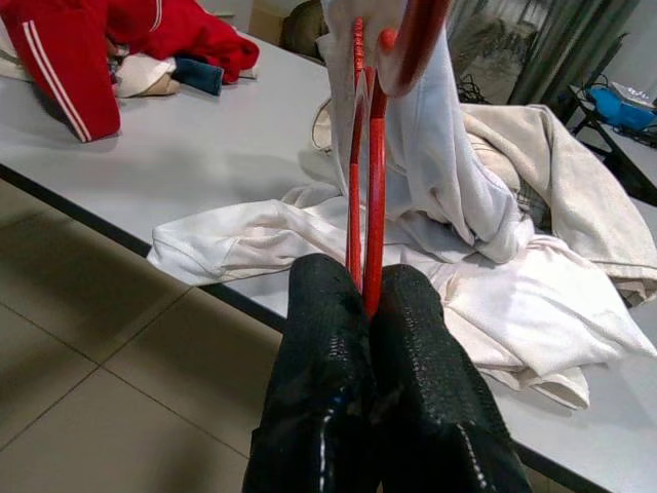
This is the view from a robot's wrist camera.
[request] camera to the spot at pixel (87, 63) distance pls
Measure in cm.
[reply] 39.7
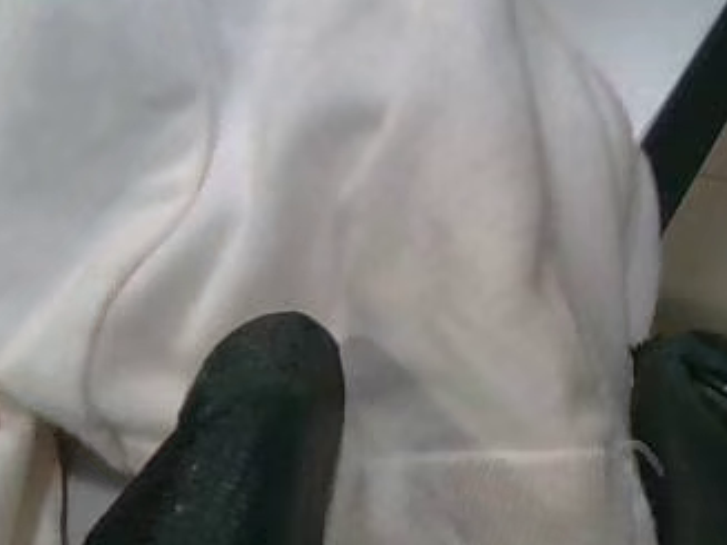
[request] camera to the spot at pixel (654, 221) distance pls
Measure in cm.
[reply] 11.9
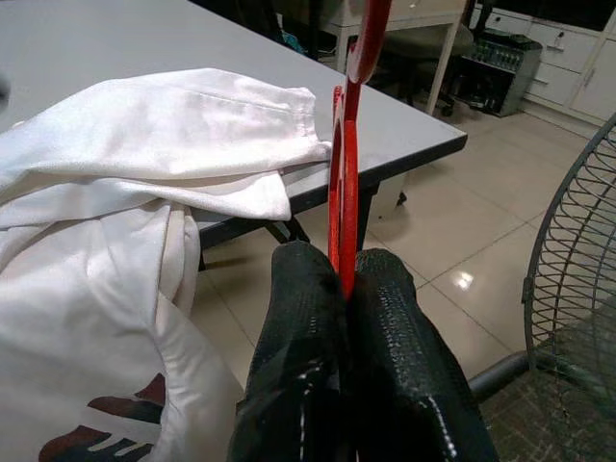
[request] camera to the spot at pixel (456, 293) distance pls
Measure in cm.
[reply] 115.0
